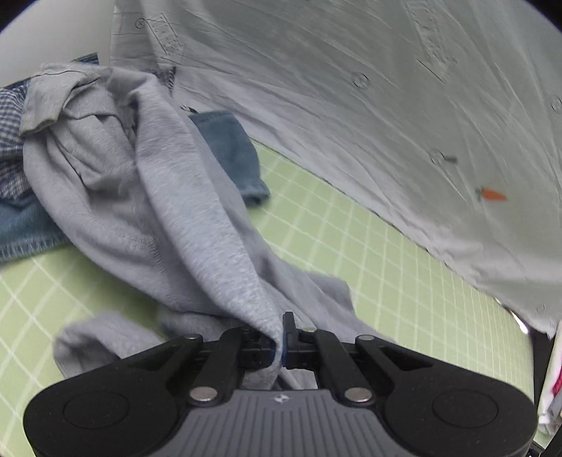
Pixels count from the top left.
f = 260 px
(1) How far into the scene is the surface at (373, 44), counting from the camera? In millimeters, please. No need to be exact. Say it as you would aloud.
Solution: two hundred ninety-two millimetres
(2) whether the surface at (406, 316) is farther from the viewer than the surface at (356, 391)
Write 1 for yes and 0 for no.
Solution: 1
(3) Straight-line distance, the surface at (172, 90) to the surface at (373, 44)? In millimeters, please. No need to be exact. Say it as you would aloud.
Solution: three hundred ninety-three millimetres
